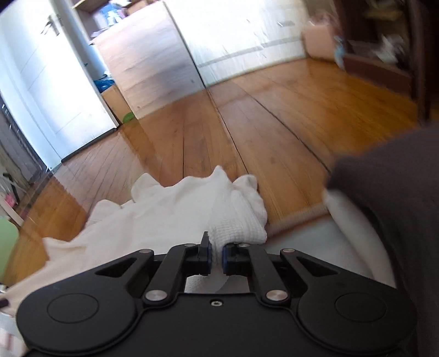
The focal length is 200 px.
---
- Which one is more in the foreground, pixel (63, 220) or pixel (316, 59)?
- Pixel (63, 220)
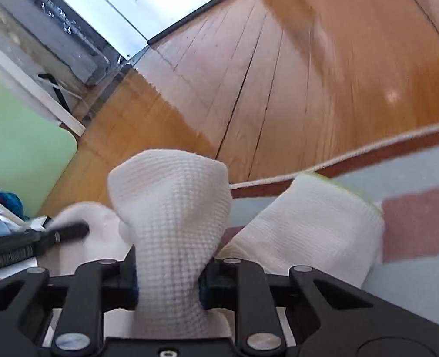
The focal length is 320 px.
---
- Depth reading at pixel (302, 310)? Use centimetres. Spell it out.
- Eight centimetres
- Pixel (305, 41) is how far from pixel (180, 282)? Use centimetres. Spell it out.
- Forty-nine centimetres
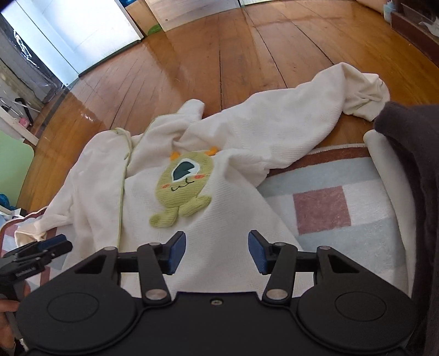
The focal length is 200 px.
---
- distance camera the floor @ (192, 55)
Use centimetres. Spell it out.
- Sixty-one centimetres
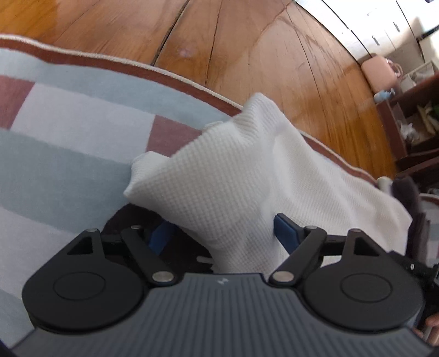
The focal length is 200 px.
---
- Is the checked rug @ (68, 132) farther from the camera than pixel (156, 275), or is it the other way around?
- The checked rug @ (68, 132)
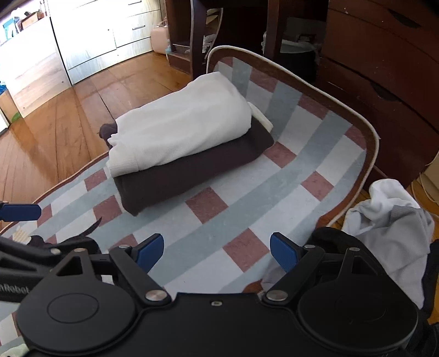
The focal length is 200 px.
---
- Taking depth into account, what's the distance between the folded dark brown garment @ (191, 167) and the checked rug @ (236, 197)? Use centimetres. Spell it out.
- Eleven centimetres
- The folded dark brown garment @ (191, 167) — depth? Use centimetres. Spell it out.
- Thirty-eight centimetres
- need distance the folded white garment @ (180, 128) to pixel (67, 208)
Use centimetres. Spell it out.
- Thirty-six centimetres
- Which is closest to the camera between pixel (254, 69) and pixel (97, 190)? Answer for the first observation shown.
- Pixel (97, 190)
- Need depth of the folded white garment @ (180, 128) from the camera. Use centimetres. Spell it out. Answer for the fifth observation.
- Thirty-six centimetres
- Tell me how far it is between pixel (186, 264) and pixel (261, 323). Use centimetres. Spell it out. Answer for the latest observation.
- Thirty-two centimetres
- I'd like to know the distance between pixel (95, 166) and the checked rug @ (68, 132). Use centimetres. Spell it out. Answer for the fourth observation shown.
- Four centimetres
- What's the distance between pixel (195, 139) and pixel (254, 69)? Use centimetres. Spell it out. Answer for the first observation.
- Eighty-three centimetres
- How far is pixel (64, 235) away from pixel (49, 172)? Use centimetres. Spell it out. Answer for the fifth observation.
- Twenty-eight centimetres
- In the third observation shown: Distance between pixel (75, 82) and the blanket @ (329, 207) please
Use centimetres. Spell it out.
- One hundred ninety-one centimetres
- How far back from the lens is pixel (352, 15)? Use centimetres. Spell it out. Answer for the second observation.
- Forty-four centimetres
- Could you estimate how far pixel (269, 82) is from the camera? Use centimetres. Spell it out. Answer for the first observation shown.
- Seventy-seven centimetres
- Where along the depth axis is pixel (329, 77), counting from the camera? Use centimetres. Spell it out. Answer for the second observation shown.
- Thirty-eight centimetres
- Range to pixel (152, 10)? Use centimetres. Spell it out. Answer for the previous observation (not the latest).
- Twenty-three centimetres
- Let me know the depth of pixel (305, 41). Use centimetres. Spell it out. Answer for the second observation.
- Forty-nine centimetres
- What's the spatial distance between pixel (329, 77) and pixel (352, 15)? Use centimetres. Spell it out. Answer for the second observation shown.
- Sixteen centimetres
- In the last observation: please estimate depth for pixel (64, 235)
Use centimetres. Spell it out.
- Thirty-seven centimetres
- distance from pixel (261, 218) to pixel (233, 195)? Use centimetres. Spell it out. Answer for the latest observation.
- Seven centimetres
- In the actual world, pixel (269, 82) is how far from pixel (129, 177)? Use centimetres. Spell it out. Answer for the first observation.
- Sixty-eight centimetres
